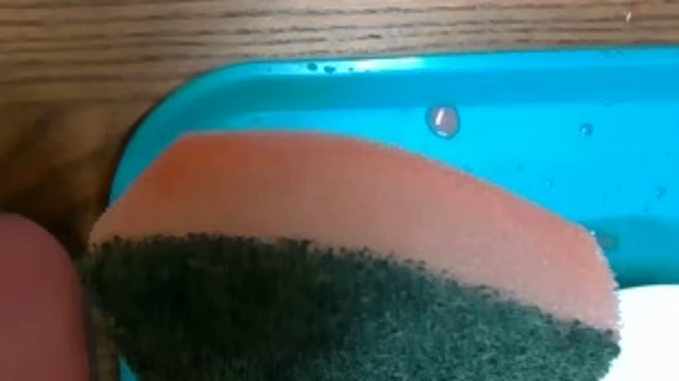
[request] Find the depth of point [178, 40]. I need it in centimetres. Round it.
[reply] About 22 centimetres.
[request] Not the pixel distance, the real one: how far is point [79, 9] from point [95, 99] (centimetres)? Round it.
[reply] About 3 centimetres.
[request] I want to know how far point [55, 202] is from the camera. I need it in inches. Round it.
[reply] About 9 inches.
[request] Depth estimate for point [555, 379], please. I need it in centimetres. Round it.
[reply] About 7 centimetres.
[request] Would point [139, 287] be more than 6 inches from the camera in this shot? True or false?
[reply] False.
